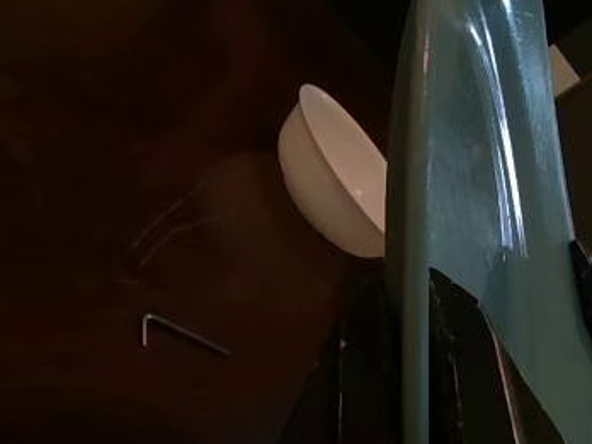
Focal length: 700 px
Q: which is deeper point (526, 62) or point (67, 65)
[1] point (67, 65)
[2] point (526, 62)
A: 1
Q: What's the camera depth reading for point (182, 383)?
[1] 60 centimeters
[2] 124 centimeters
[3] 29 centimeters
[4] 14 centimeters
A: 3
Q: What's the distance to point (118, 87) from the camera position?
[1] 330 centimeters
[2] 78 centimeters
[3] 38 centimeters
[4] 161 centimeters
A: 3
